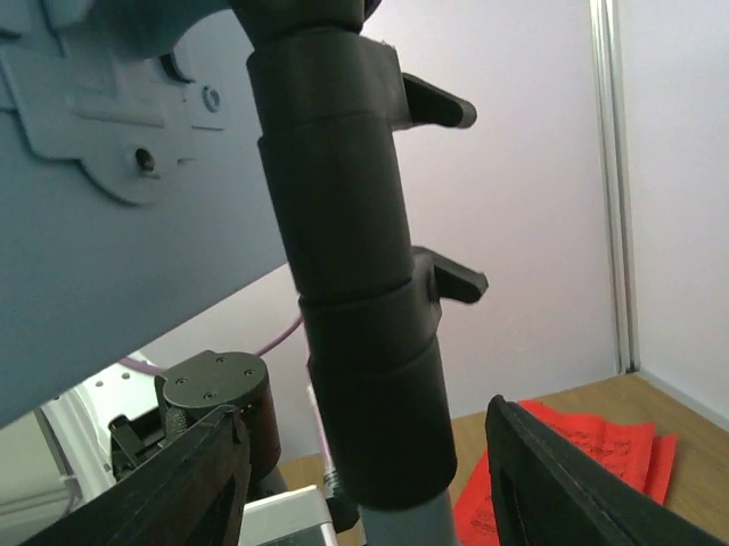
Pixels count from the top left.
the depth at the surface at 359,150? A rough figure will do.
7 centimetres
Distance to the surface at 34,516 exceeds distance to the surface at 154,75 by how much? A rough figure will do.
65 centimetres
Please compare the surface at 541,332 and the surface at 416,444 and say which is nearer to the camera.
the surface at 416,444
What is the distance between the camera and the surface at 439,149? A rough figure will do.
72 centimetres
